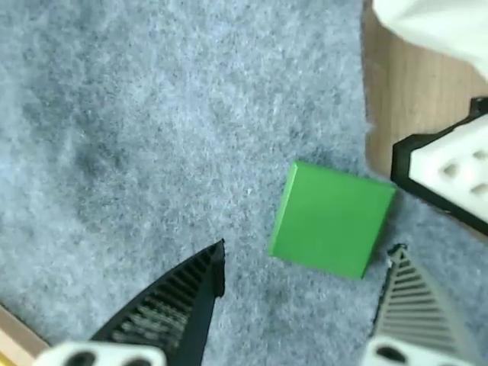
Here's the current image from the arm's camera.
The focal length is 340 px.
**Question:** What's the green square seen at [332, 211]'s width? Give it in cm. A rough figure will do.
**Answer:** It measures about 3 cm.

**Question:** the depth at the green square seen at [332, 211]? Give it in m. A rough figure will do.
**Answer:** Looks like 0.12 m.

